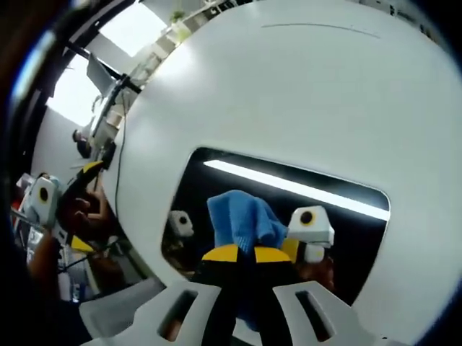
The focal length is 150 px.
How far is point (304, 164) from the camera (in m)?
0.132
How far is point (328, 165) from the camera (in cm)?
12.2
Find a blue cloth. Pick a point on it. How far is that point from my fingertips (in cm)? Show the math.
Where the fingertips would meet: at (252, 238), depth ≈ 12.8 cm
Blue cloth: at (244, 221), depth ≈ 10.7 cm
Forward = object depth - fingertip depth = 10.7 - 12.8 = -2.1 cm
Right of the fingertips ≈ -0.8 cm
Down from the fingertips ≈ -2.3 cm
Distance = √(forward² + right² + down²) = √((-2.1)² + (-0.8)² + (-2.3)²) = 3.2 cm
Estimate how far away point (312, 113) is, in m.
0.141
